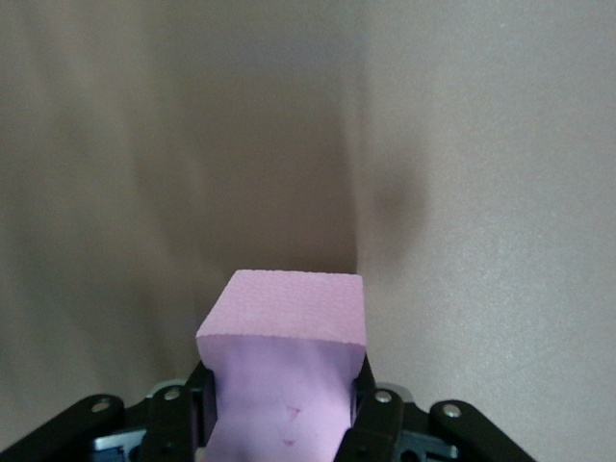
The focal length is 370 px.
Prompt: the surface at <295, 122> further from lens than the pink cube at <286, 370>
Response: yes

Prompt: What's the distance from my viewpoint to the surface at <481, 216>? Roughly is fine. Spell it out.
Response: seventeen centimetres

Prompt: Camera distance of the surface at <435, 354>? Roughly is fine. Spell it out.
Response: nineteen centimetres

Prompt: Looking at this photo, is the surface at <132, 372> farther from the camera than the surface at <336, 157>?
Response: yes

Prompt: how far is the surface at <295, 122> from the pink cube at <286, 370> in real life
Roughly is fine. Spell it out.
Response: eleven centimetres

Prompt: Quick one: the surface at <437, 439> or the surface at <70, 178>, which is farther out from the camera?
Response: the surface at <70, 178>

